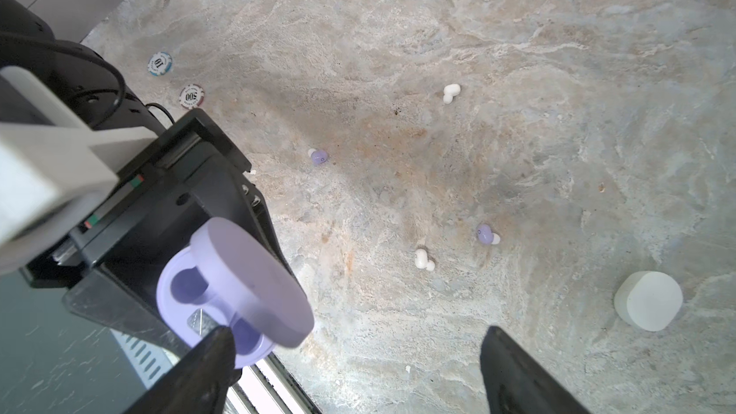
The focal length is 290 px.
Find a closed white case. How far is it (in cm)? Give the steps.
Pixel: (649, 299)
Edges: (629, 324), (668, 275)
Size in pixels = √((668 - 629)² + (324 - 275)²) = 63 px
Actual size ≈ 6.4 cm
Distance = focal length · actual size / size in pixels = 290 · 6.4 / 63 = 29.5 cm
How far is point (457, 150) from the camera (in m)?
0.387
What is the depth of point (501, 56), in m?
0.410
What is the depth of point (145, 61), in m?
0.496
